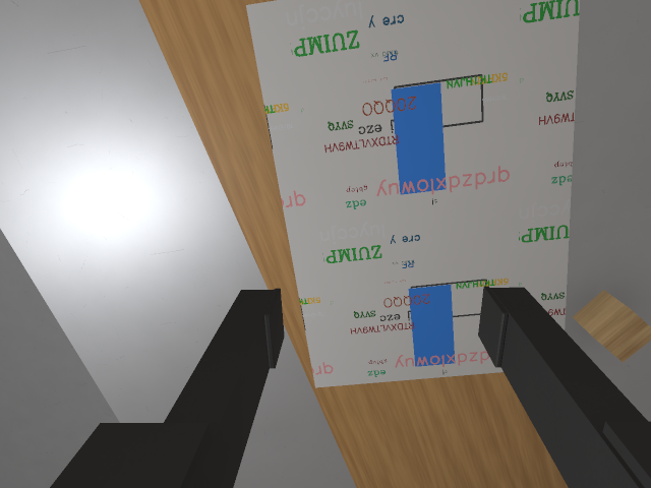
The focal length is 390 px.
<question>Along the viewing direction, how far away is the cube at (614, 325), in inches? Roughly is fine.</question>
<answer>11</answer>
<question>What's the range from the camera to the spot at pixel (517, 135), in inches? Roughly is fine.</question>
<answer>10</answer>
<question>Which one is farther, camera-wise: the spot at pixel (143, 323) or the spot at pixel (578, 240)?</question>
<answer>spot at pixel (143, 323)</answer>
